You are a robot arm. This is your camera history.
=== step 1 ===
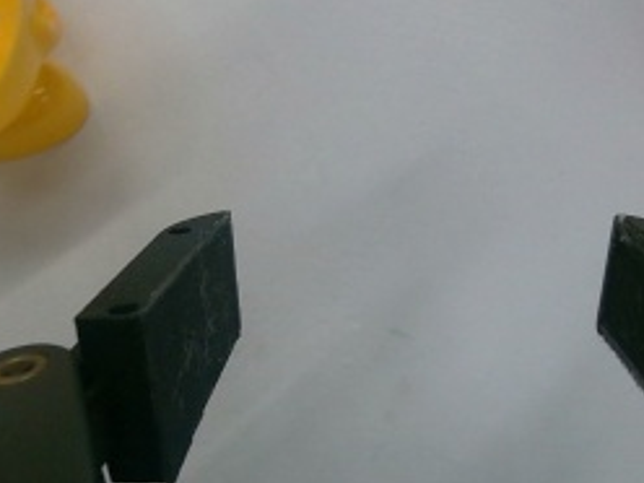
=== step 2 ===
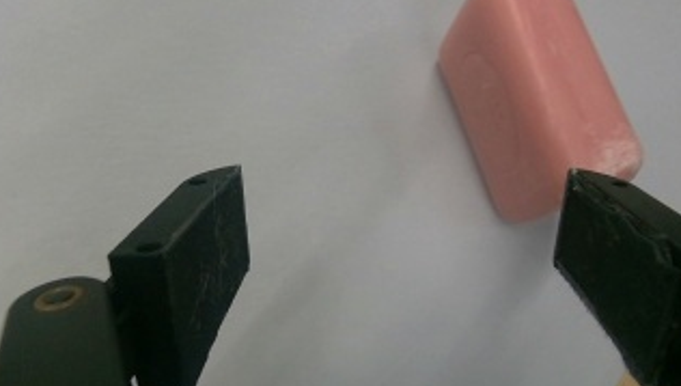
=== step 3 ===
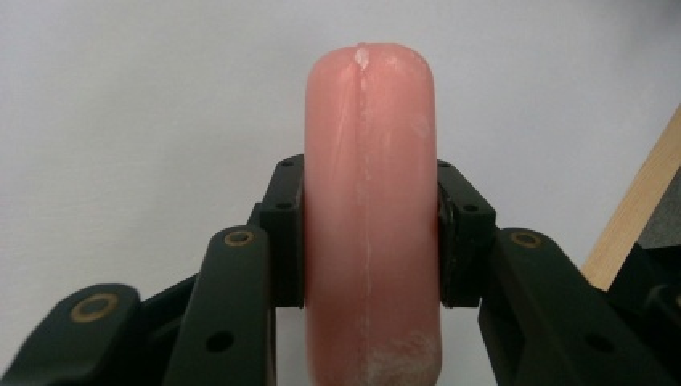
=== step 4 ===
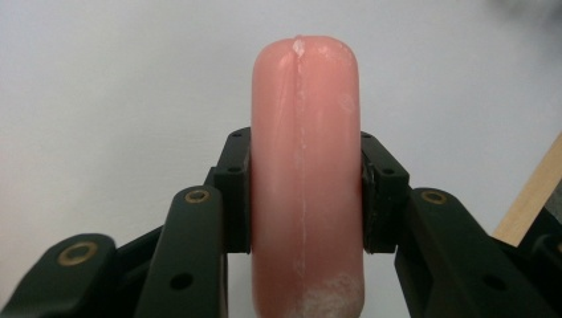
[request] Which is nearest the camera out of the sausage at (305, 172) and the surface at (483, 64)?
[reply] sausage at (305, 172)
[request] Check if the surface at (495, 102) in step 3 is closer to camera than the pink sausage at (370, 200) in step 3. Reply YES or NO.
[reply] NO.
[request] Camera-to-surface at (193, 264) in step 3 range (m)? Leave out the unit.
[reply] 0.143
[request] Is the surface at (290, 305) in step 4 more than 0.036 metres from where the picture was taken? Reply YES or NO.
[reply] YES.
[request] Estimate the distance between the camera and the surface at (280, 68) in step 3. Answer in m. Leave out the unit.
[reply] 0.157
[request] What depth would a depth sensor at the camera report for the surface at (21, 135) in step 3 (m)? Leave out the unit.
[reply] 0.139
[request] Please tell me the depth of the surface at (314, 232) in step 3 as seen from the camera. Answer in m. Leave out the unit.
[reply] 0.081
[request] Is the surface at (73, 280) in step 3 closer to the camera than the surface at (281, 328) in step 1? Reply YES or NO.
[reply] YES.
